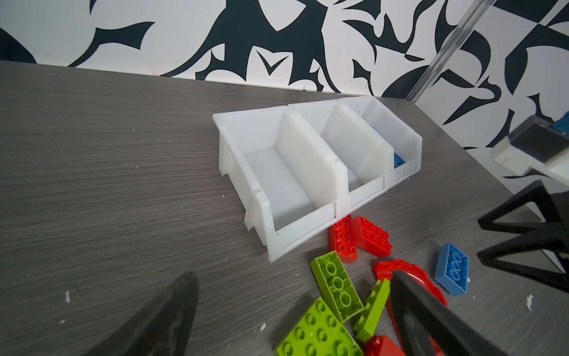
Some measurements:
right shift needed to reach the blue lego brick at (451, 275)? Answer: yes
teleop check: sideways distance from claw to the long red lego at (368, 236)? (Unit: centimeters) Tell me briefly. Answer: It comes to 11.0 cm to the right.
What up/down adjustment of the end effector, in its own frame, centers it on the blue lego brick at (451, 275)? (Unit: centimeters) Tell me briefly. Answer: It's 16.4 cm down.
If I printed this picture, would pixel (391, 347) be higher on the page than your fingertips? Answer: No.
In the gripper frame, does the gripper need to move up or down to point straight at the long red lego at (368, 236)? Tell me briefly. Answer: The gripper should go down.
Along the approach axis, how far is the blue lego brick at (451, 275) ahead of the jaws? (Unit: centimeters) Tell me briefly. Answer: About 12.7 cm, forward only.
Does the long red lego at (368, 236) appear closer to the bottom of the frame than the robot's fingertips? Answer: No.
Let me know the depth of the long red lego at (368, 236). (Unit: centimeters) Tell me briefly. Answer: Close to 27.4 cm.
